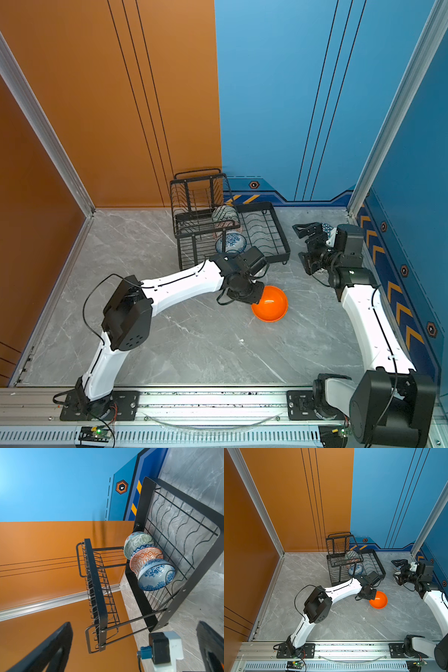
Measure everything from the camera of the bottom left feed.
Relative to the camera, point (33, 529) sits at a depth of 49.5 cm.
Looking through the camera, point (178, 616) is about 38.1 cm away.
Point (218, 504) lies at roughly 22.3 cm from the camera.
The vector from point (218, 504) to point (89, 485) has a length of 36.2 cm.
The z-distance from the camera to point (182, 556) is 30.6 cm.
